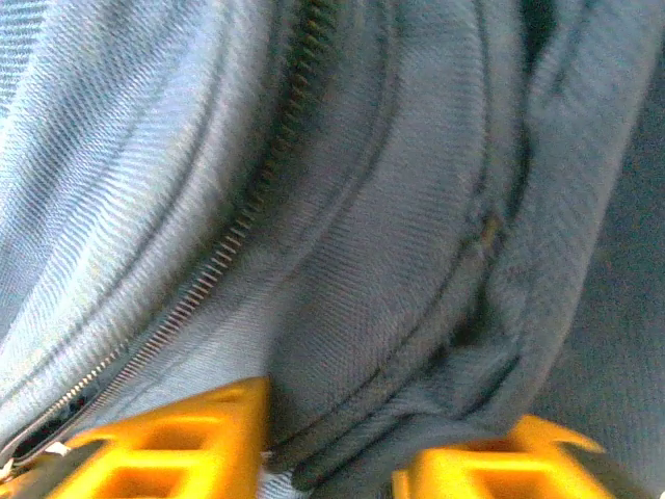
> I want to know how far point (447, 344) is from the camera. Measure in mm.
70
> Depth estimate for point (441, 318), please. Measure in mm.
69
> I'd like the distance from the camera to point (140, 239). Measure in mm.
70
